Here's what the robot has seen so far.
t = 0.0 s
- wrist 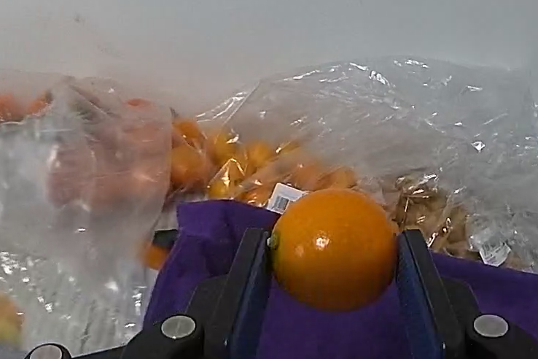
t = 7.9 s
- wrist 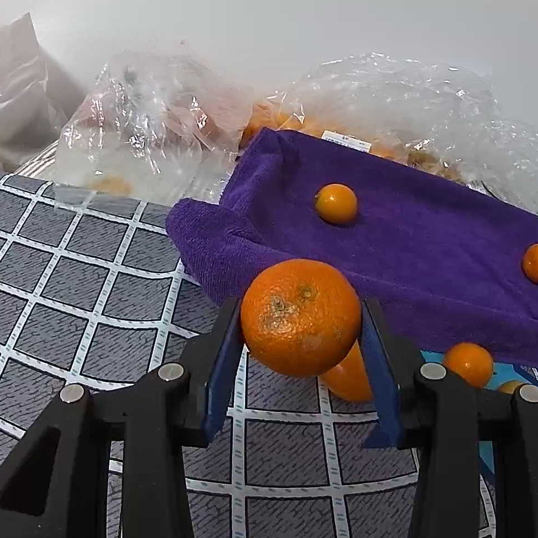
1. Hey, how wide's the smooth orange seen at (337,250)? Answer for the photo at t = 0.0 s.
around 0.03 metres
